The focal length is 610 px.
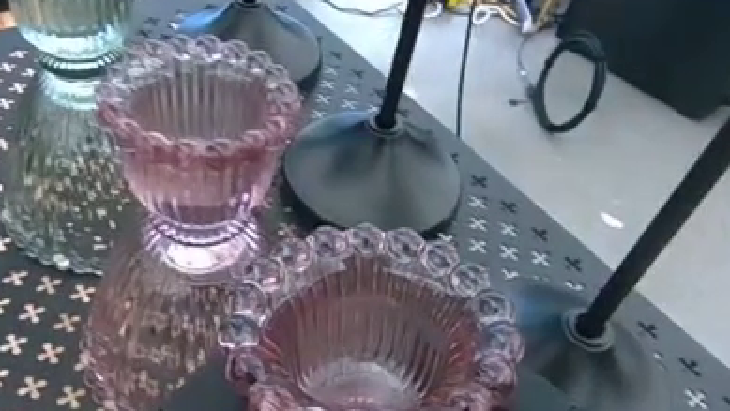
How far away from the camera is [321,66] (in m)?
0.29

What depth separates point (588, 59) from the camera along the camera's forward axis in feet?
7.31

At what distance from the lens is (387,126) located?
21.6 cm

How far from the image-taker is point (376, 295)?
0.308 ft

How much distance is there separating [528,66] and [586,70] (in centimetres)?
19.8

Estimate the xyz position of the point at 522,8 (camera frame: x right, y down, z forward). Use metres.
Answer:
(0.575, -0.727, 2.413)

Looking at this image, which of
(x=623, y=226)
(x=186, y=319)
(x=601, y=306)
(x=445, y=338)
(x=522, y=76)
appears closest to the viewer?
(x=445, y=338)

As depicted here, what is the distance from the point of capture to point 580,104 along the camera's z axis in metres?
2.06

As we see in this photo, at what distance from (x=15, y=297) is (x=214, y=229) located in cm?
9.1

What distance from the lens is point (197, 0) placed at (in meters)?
0.31

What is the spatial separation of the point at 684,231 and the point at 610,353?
1726mm

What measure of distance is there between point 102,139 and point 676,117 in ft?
7.28

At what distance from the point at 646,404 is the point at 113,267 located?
0.507 ft

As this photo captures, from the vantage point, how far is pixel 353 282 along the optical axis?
0.09 meters

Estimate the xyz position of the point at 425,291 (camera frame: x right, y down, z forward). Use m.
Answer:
(0.009, 0.013, 0.091)

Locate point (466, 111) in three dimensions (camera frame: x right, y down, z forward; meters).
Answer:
(0.303, -0.284, 1.955)

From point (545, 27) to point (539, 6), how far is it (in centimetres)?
9.2

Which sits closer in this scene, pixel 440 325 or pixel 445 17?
pixel 440 325

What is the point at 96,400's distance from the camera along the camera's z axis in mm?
158

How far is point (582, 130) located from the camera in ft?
6.45

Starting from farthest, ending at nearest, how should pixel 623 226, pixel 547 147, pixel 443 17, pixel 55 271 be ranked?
pixel 443 17, pixel 547 147, pixel 623 226, pixel 55 271

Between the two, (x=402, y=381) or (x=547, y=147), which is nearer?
(x=402, y=381)

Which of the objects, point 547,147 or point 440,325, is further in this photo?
point 547,147
